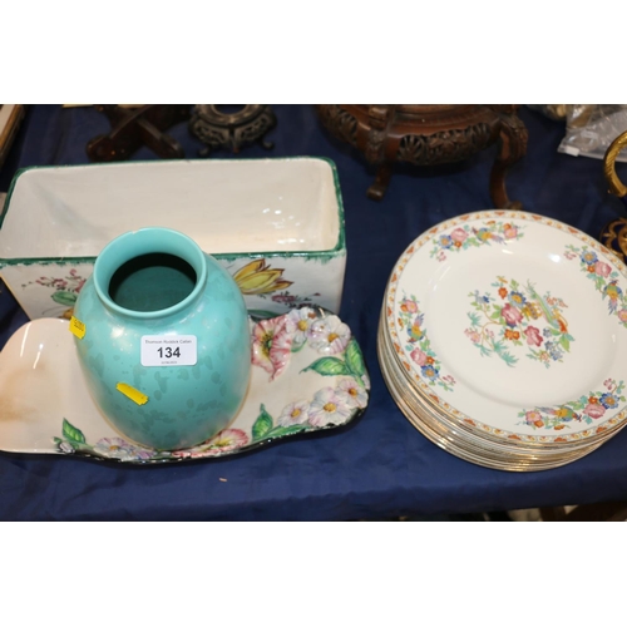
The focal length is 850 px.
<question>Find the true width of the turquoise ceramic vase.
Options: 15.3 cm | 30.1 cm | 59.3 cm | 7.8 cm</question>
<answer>15.3 cm</answer>
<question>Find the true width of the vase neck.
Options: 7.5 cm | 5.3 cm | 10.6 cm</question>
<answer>10.6 cm</answer>
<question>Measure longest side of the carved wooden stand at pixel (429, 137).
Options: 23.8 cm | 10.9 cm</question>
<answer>23.8 cm</answer>
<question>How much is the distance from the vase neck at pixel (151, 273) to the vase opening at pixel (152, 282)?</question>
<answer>1.0 cm</answer>
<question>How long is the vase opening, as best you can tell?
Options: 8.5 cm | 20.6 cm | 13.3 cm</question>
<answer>8.5 cm</answer>
